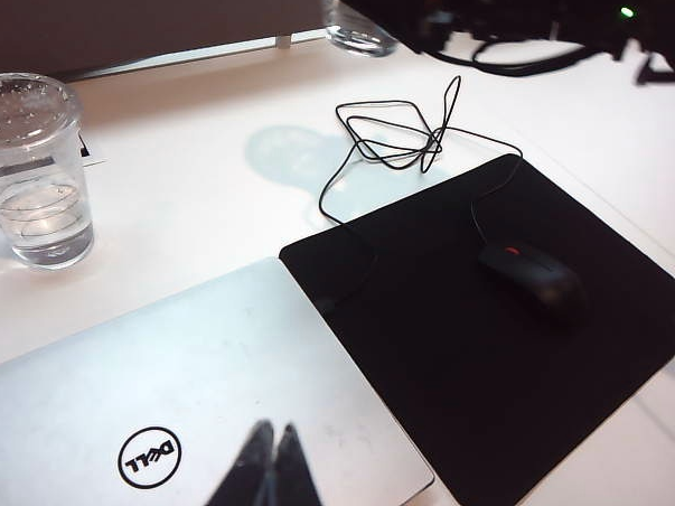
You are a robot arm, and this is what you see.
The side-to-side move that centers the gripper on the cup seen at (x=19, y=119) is 210 mm left.
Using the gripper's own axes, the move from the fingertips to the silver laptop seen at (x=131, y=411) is 130 mm left, 202 mm down and 191 mm forward.
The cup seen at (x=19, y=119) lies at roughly 360 mm from the camera.
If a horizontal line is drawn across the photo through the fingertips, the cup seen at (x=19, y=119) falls above it.
